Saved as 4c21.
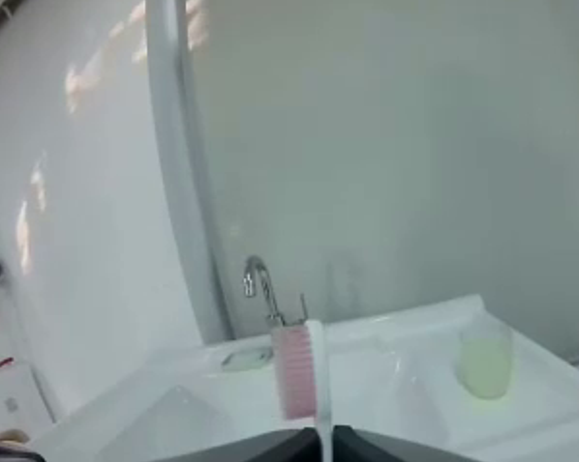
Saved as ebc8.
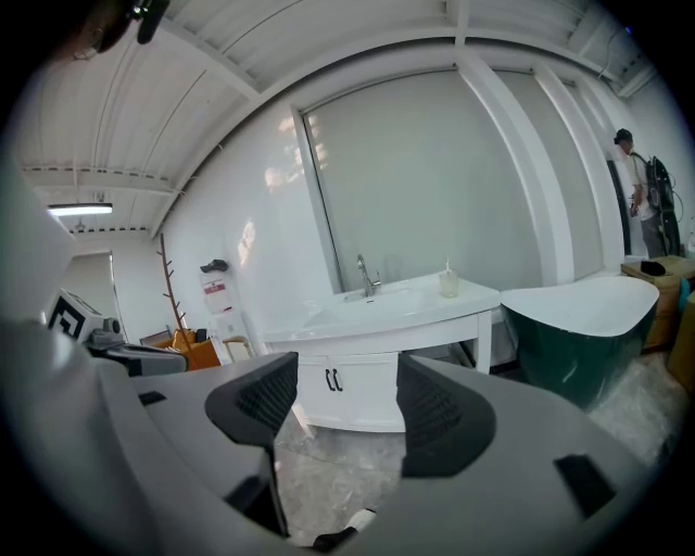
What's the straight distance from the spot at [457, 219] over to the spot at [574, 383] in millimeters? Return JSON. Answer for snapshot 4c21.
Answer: {"value_mm": 568}
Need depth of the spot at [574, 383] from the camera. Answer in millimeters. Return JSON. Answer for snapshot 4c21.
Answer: {"value_mm": 246}
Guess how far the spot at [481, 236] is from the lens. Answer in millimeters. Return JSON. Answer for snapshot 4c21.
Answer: {"value_mm": 731}
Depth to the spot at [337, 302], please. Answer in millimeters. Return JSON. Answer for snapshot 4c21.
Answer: {"value_mm": 843}
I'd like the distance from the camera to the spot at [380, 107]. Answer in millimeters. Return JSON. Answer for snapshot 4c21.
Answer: {"value_mm": 822}
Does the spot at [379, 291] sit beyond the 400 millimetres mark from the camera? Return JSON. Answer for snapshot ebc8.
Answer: {"value": true}
